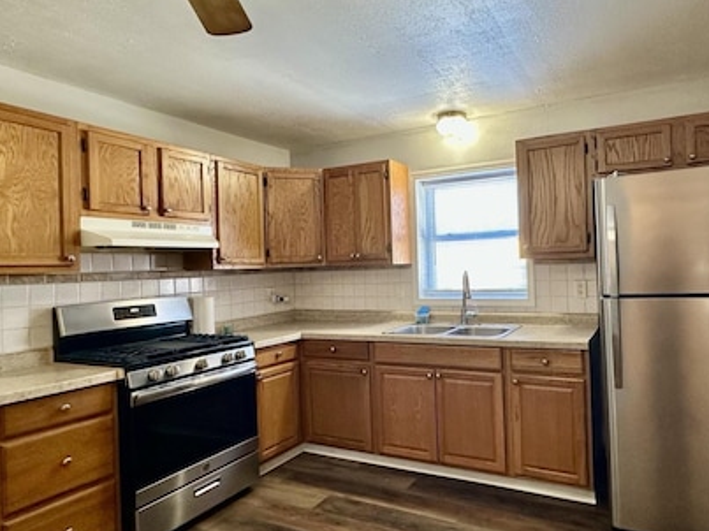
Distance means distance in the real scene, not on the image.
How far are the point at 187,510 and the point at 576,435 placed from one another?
2.14m

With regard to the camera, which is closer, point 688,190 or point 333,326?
point 688,190

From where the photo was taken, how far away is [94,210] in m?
2.75

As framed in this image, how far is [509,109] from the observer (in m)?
3.21

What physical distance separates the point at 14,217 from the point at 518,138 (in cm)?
294

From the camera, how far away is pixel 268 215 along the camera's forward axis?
3.73m

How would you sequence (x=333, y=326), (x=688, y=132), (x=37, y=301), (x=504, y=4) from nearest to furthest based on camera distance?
(x=504, y=4)
(x=688, y=132)
(x=37, y=301)
(x=333, y=326)

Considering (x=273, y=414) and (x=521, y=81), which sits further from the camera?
(x=273, y=414)

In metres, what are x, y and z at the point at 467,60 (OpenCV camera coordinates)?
(0.63, -1.11, 2.43)

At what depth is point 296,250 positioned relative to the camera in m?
3.78

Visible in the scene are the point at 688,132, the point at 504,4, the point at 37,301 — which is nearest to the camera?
the point at 504,4

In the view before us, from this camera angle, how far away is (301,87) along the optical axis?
9.56 feet

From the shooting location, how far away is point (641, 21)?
76.3 inches

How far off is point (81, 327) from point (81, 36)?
4.91 ft

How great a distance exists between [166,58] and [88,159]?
26.5 inches

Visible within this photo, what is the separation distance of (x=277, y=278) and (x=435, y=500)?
2.35 metres

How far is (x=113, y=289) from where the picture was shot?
3.13 m

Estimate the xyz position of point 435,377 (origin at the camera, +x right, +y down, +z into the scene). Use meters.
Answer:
(0.54, 0.72, 2.92)

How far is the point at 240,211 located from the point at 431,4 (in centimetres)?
211

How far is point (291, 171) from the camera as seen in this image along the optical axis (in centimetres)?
381

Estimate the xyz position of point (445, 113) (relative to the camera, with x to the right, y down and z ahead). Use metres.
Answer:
(0.69, -1.10, 3.27)

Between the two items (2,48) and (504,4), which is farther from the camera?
(2,48)

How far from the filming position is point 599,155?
2.59 metres
